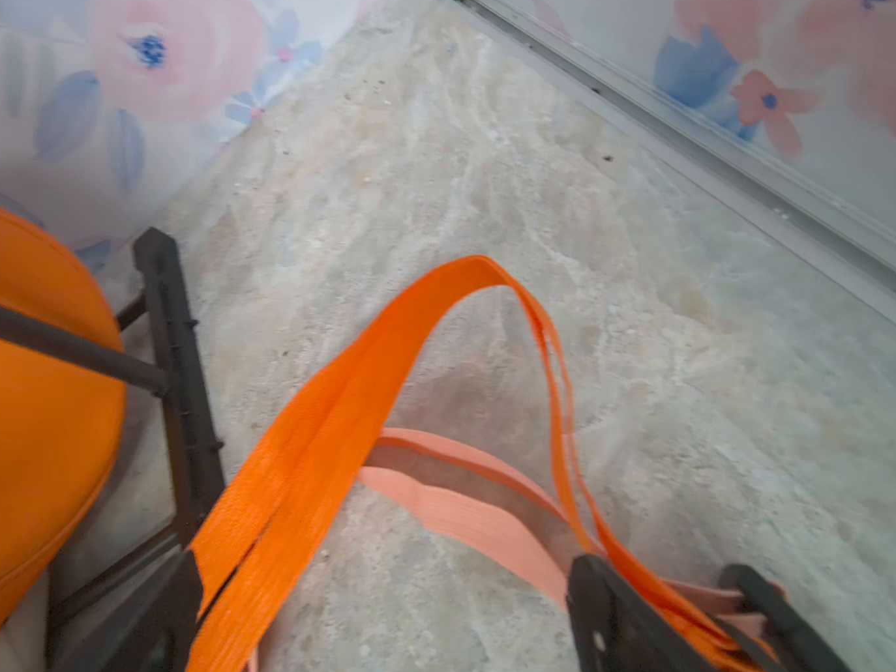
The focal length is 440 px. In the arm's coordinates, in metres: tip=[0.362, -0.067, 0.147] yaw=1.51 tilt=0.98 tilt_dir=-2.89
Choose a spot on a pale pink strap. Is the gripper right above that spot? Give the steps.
Pale pink strap: pixel (463, 514)
Spot straight below the gripper: (510, 567)
Gap right in the picture: about -0.017 m
Gap up in the picture: about 0.021 m
Picture right, in the arm's axes = (cos(yaw), sin(yaw)) = (cos(1.51), sin(1.51)) = (0.061, 0.998)
Picture up, in the arm's axes = (-sin(yaw), cos(yaw)) = (-0.998, 0.061)
Move = gap right * picture right + gap up * picture up = -0.017 * (0.061, 0.998) + 0.021 * (-0.998, 0.061) = (-0.022, -0.016) m
New position = tip + move = (0.362, -0.067) + (-0.022, -0.016) = (0.340, -0.083) m
Distance to move = sqrt((-0.022)^2 + (-0.016)^2) = 0.027 m
Lined up (within 0.02 m)? 0.027 >= 0.02, so no
